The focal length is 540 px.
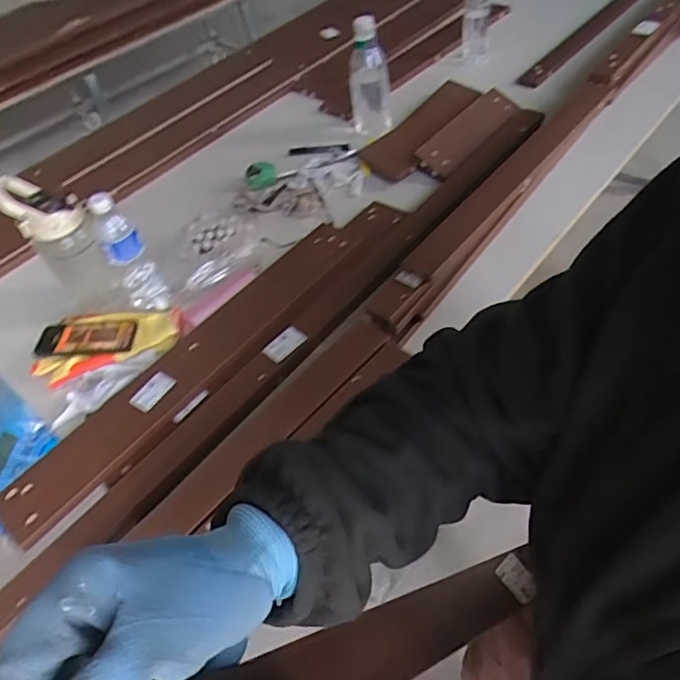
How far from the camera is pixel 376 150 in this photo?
50.65 inches

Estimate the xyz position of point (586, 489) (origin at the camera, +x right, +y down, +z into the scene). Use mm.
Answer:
(131, 79, 289)

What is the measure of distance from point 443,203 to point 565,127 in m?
0.30

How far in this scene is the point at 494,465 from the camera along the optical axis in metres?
0.36

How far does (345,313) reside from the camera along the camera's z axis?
3.088 feet

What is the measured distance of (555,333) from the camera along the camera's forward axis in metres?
0.30

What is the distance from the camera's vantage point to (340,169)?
4.086 ft

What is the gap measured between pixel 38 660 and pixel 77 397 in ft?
2.33

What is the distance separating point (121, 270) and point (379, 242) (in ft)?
1.59

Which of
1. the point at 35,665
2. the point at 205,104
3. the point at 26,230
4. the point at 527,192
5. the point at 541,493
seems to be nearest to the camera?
the point at 35,665

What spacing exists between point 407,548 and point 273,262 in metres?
0.80

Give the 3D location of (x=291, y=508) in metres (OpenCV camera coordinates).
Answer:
(-0.024, 0.085, 0.274)

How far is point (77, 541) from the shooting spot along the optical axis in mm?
708

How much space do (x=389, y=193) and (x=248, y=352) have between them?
0.52 m

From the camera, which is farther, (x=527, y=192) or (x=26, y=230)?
(x=527, y=192)

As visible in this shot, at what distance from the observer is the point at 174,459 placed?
2.569 ft

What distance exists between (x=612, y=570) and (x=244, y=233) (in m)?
0.95

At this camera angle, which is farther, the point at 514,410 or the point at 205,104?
the point at 205,104

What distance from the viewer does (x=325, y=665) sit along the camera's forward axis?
321 mm

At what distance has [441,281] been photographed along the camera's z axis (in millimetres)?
918

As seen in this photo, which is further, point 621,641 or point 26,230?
point 26,230

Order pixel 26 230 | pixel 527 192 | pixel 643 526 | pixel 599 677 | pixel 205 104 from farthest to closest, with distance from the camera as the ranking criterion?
pixel 205 104
pixel 527 192
pixel 26 230
pixel 599 677
pixel 643 526

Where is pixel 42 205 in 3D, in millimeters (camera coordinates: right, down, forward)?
(-494, -222, 901)
